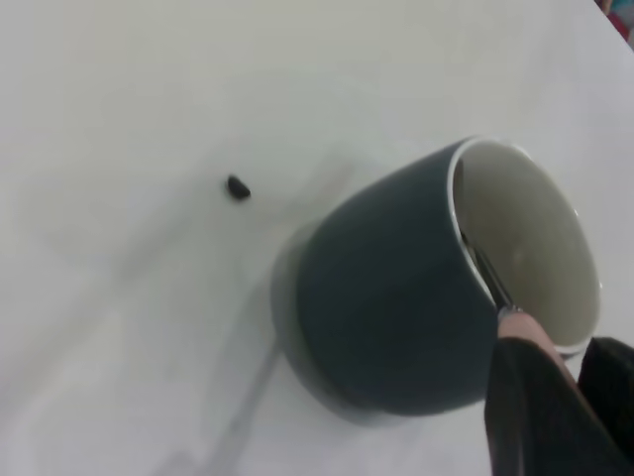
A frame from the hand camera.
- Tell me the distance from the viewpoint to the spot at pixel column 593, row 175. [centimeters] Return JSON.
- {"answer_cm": 49.9}
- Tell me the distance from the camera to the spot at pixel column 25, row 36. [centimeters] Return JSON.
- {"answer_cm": 23.0}
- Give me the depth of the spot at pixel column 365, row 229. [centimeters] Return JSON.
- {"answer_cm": 21.2}
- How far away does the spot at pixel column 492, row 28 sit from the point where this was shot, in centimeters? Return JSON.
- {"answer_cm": 48.6}
